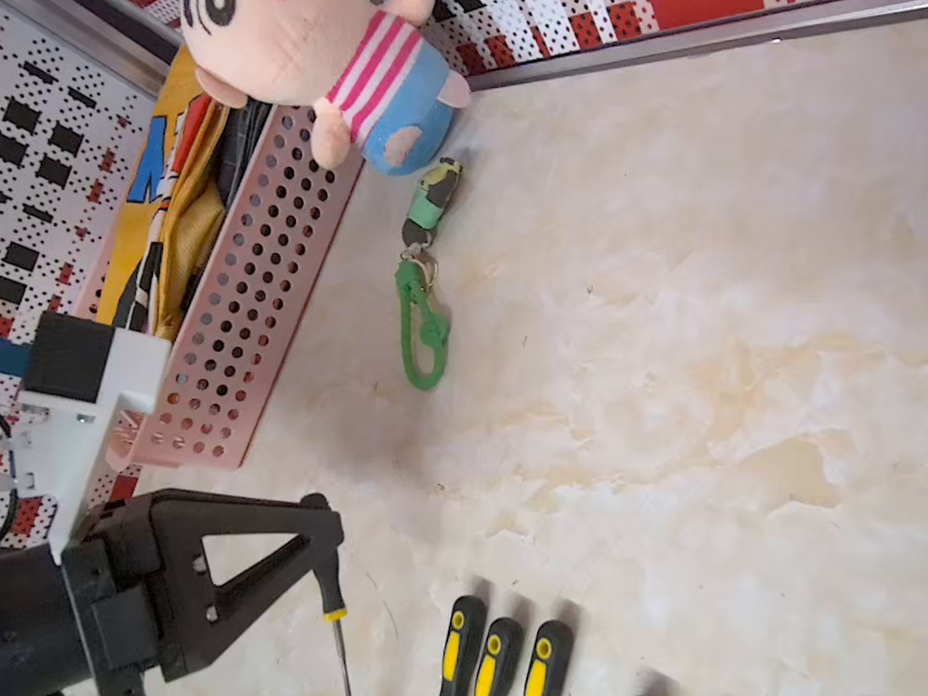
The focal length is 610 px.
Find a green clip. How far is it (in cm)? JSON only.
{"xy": [410, 273], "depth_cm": 41.8}
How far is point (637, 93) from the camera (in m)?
0.360
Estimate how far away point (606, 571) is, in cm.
29.3
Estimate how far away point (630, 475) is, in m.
0.300
